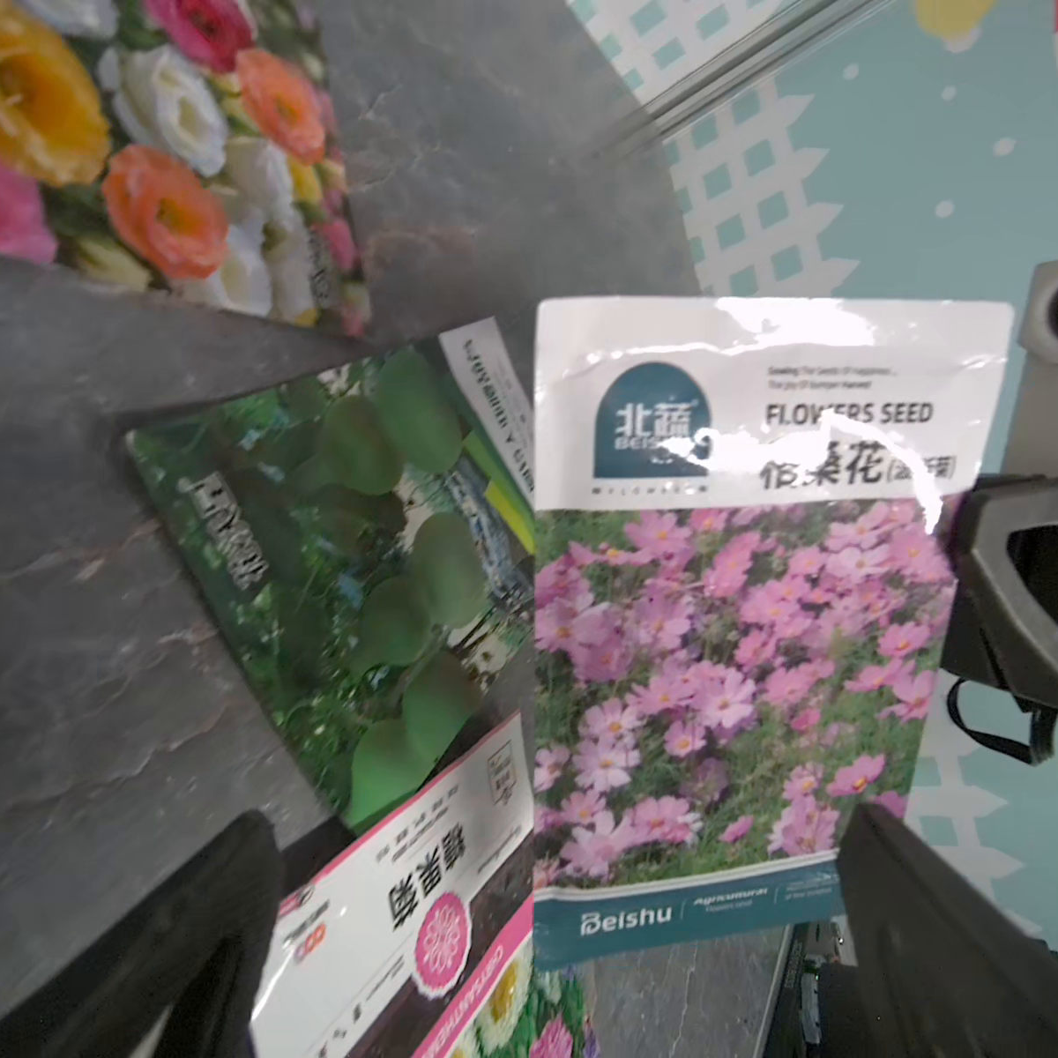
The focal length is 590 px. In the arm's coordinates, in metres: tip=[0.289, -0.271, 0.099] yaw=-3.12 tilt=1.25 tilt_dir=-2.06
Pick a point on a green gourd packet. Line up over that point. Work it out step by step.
Green gourd packet: pixel (361, 567)
Where the gripper would land: (251, 856)
Offset right in the picture ≈ 0.017 m
Offset up in the picture ≈ 0.075 m
Picture right, in the arm's axes = (cos(yaw), sin(yaw)) = (cos(-3.12), sin(-3.12)) = (-1.000, -0.022)
Picture up, in the arm's axes = (-sin(yaw), cos(yaw)) = (0.022, -1.000)
Move = offset right × picture right + offset up × picture up = 0.017 × (-1.000, -0.022) + 0.075 × (0.022, -1.000) = (-0.015, -0.075) m
Goal = tip + move = (0.289, -0.271) + (-0.015, -0.075) = (0.274, -0.346) m
Length of the move = √((-0.015)² + (-0.075)²) = 0.076 m
Lined up before moving (within 0.02 m)? 0.076 ≥ 0.02, so no
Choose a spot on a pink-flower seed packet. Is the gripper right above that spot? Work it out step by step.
Pink-flower seed packet: pixel (718, 659)
Where the gripper would land: (251, 856)
Offset right in the picture ≈ 0.048 m
Offset up in the picture ≈ 0.038 m
Picture right, in the arm's axes = (cos(yaw), sin(yaw)) = (cos(-3.12), sin(-3.12)) = (-1.000, -0.022)
Picture up, in the arm's axes = (-sin(yaw), cos(yaw)) = (0.022, -1.000)
Move = offset right × picture right + offset up × picture up = 0.048 × (-1.000, -0.022) + 0.038 × (0.022, -1.000) = (-0.047, -0.039) m
Goal = tip + move = (0.289, -0.271) + (-0.047, -0.039) = (0.242, -0.310) m
Length of the move = √((-0.047)² + (-0.039)²) = 0.061 m
Lined up (within 0.02 m)? 0.061 ≥ 0.02, so no
